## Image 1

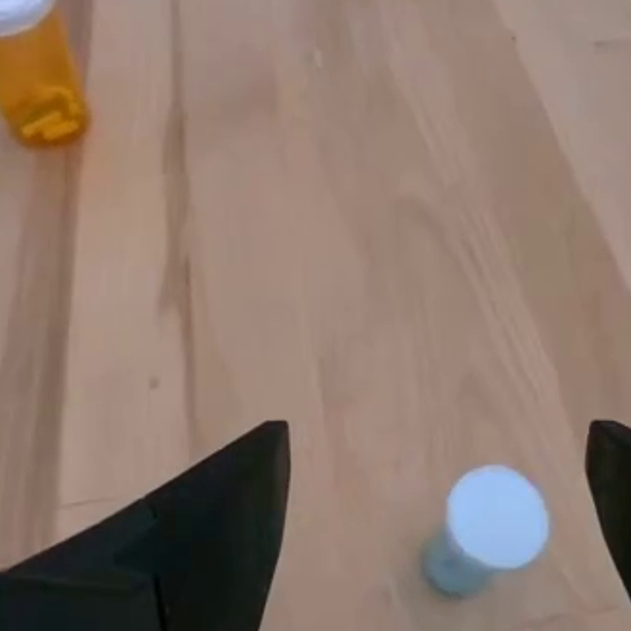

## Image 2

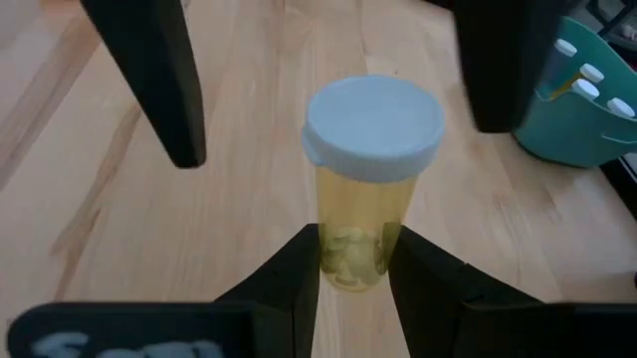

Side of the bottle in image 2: right.
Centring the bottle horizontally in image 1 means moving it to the right.
